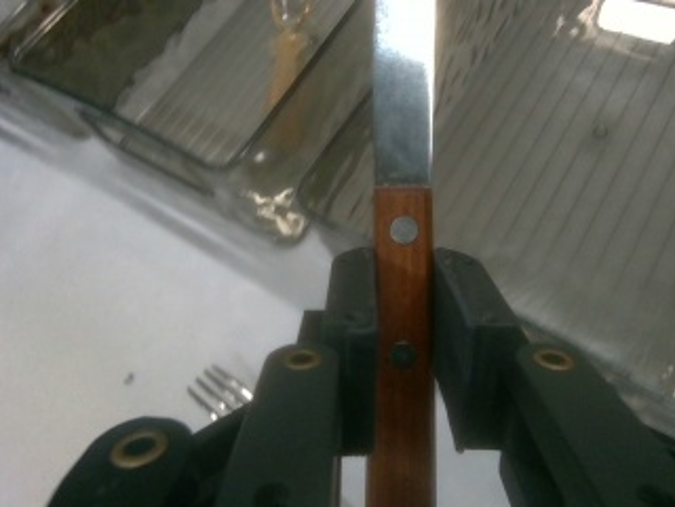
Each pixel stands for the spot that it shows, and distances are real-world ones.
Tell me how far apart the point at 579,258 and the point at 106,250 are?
0.25 metres

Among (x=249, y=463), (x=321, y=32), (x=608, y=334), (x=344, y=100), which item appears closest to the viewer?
(x=249, y=463)

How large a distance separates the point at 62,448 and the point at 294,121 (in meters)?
0.19

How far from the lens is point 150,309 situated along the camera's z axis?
248mm

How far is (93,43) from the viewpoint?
0.26 metres

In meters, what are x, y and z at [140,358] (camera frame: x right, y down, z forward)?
(-0.100, 0.053, 0.238)

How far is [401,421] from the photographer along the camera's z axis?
86mm

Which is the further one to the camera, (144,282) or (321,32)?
(321,32)

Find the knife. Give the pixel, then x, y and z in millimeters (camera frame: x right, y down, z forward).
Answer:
(401, 127), at (13, -25, 90)

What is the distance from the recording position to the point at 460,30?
214 millimetres

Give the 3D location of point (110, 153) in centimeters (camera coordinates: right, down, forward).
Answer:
(-14.6, -6.5, 30.4)

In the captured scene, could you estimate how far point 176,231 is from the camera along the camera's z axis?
0.27 m

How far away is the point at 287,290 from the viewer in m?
0.23

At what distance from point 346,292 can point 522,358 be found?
0.03 metres

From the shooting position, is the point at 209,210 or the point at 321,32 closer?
the point at 209,210

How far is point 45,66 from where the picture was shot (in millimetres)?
246

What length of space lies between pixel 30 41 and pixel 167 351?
0.604 feet

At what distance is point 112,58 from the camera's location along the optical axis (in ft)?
0.91
